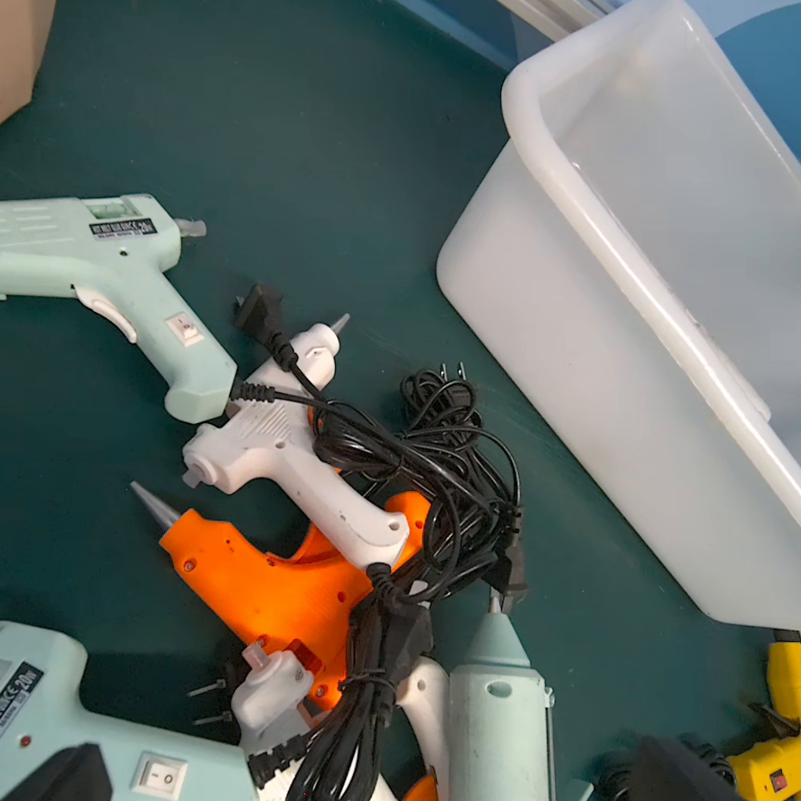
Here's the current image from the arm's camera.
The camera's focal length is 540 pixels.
[request] In a left-right mirrored copy of the photo, which side of the smooth mint-green plastic glue gun located at 97,252 is the white glue gun located at 264,446 on, right or left?
[reply] left
[request] Sliding the white glue gun located at 264,446 straight sideways in the image until it meets the smooth mint-green plastic glue gun located at 97,252, which direction would it travel: left or right?
[reply] left
